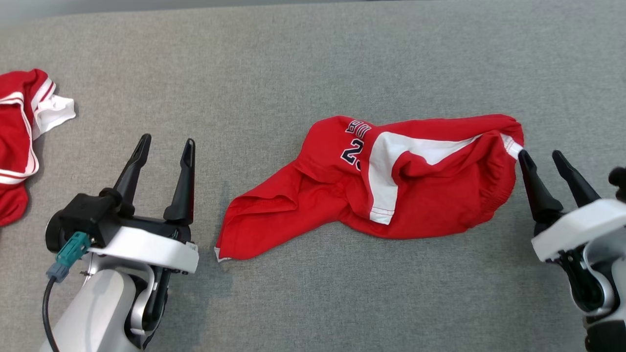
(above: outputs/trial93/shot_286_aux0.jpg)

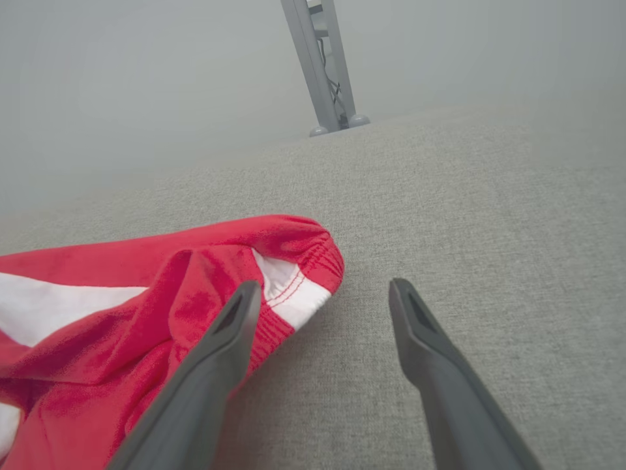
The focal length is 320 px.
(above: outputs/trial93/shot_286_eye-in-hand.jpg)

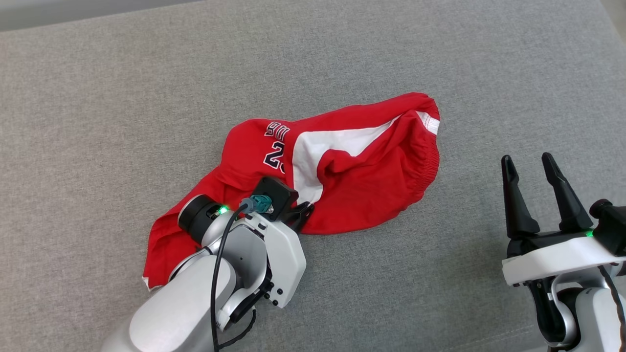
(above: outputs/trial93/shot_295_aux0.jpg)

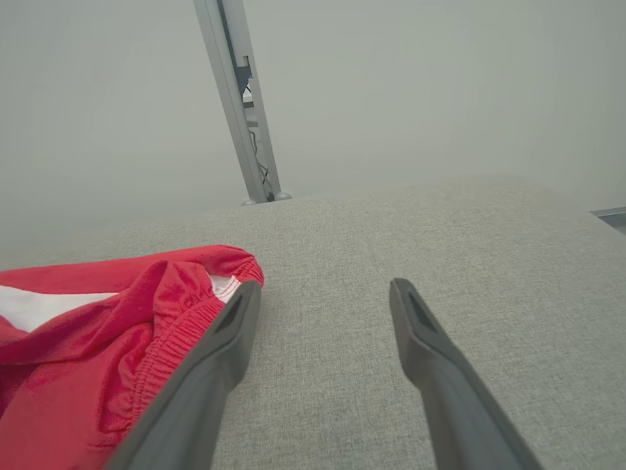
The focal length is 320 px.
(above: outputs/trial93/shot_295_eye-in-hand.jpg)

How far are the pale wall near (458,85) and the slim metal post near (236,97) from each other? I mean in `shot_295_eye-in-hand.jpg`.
~428mm
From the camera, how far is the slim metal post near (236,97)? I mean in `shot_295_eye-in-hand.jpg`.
It's about 627mm away.
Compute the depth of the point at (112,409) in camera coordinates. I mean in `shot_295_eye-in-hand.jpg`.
The camera is 137mm from the point at (112,409).
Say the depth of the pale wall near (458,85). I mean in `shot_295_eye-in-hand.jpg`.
Its depth is about 638mm.
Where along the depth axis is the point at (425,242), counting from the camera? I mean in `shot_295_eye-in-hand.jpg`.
Roughly 289mm from the viewpoint.
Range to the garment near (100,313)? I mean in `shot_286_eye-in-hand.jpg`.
About 121mm.
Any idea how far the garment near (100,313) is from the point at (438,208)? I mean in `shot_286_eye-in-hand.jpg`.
~182mm
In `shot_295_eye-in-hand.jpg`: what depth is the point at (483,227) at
Looks like 302mm.
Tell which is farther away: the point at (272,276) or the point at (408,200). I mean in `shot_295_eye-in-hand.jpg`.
The point at (408,200) lies farther out.
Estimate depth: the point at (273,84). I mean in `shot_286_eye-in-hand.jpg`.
Approximately 583mm.
